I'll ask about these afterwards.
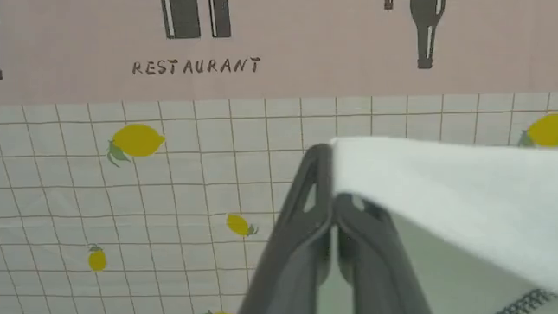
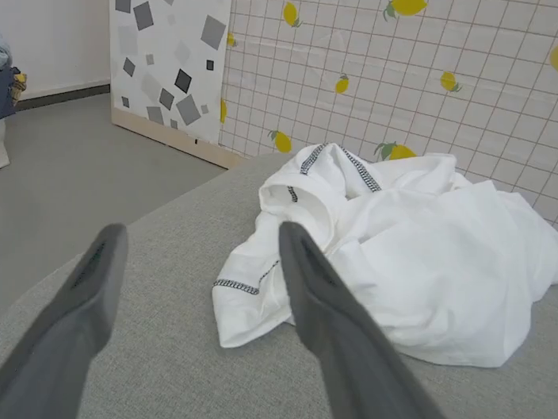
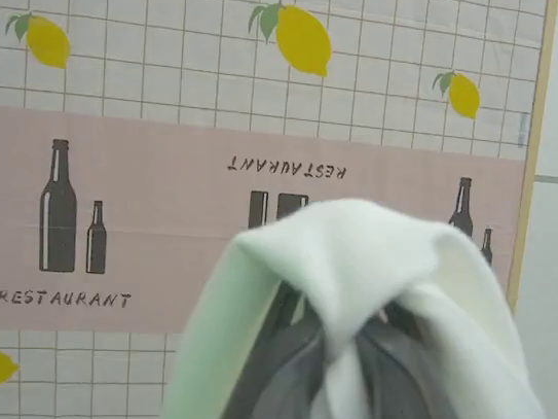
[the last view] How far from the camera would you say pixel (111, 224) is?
Roughly 73 cm
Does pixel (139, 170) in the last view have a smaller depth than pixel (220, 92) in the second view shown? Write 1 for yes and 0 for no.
1
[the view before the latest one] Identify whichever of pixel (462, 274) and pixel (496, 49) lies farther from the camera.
Pixel (496, 49)
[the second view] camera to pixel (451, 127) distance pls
Roughly 101 cm
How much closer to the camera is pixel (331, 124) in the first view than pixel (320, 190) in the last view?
16 cm
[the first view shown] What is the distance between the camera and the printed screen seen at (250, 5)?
Roughly 55 cm
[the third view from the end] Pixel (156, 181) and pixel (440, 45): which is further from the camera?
Pixel (156, 181)
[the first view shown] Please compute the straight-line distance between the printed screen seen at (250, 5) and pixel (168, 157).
Roughly 25 cm
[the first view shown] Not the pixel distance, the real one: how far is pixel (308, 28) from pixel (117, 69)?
Roughly 27 cm
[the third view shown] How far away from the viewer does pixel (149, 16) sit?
Roughly 72 cm
